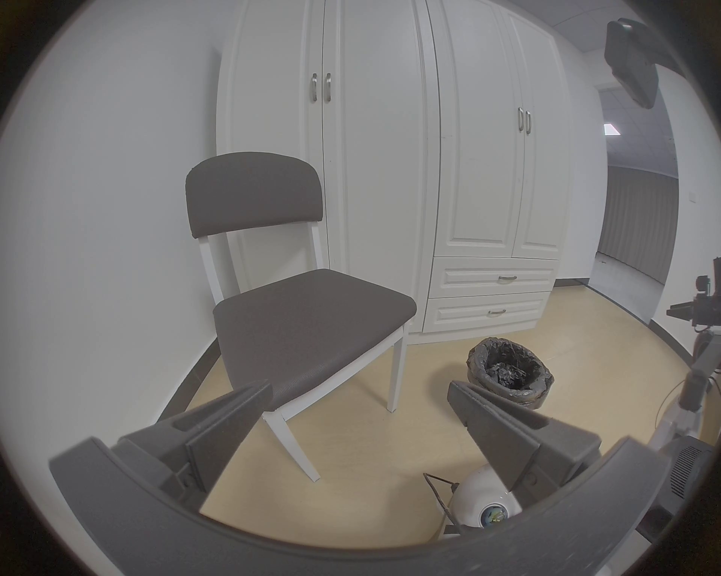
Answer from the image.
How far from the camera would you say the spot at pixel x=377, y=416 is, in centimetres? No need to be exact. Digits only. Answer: 59
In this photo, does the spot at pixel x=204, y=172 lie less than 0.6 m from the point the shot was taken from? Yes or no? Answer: Yes.
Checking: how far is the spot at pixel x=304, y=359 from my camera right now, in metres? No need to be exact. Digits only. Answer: 0.27
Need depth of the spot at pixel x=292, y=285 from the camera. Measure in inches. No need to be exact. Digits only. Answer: 20
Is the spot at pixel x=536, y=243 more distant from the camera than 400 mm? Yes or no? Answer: Yes.
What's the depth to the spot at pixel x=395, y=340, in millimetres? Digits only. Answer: 427
